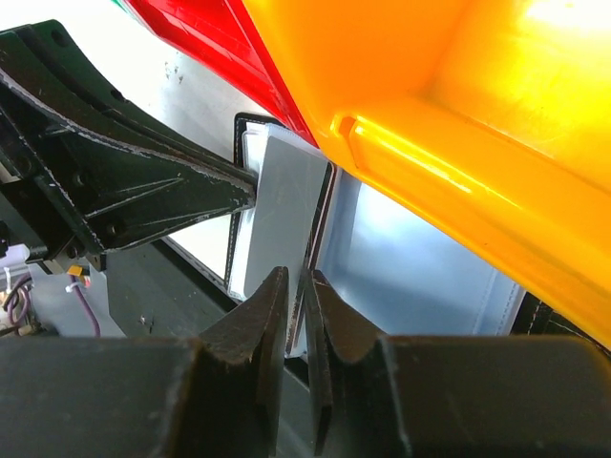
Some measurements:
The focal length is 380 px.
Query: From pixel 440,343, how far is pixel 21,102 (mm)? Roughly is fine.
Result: 184
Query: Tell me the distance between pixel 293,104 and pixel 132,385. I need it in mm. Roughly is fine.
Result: 89
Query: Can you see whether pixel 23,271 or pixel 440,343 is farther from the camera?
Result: pixel 23,271
